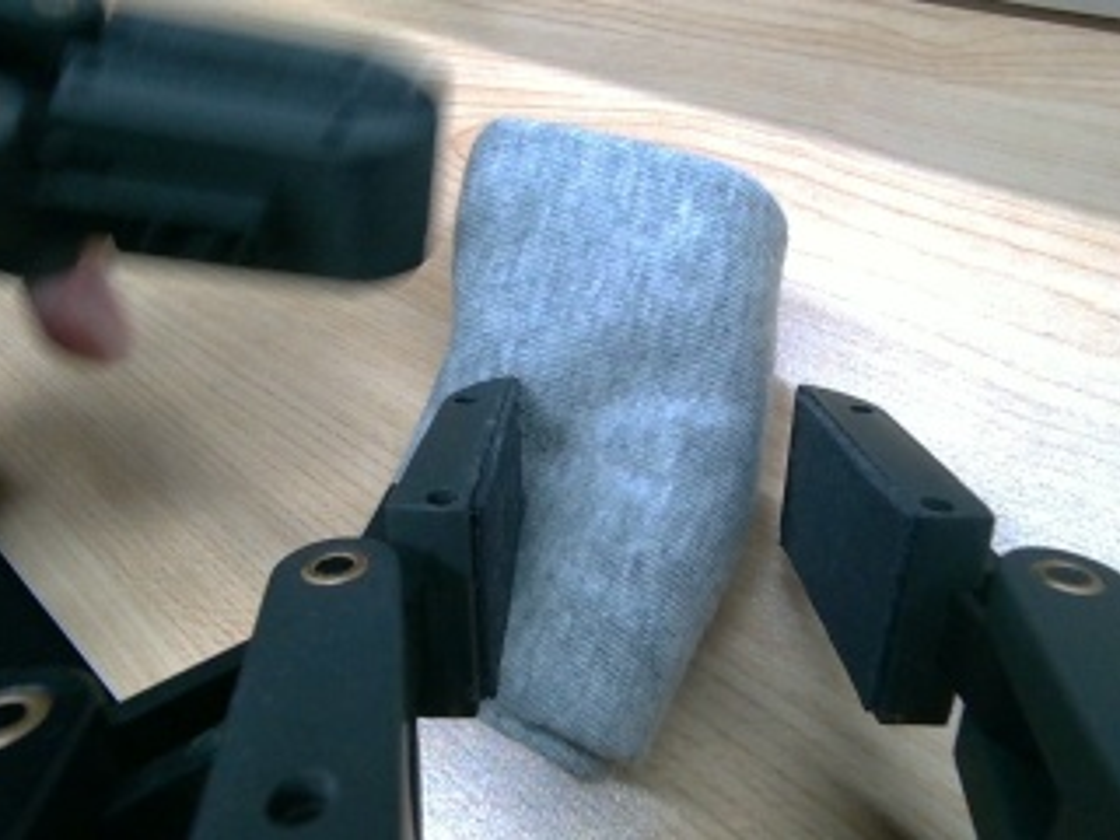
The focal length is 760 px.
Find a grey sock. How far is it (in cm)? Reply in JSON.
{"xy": [617, 236], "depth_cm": 8.6}
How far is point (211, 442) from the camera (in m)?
0.161
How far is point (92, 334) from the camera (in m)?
0.116
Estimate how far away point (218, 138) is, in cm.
8.0
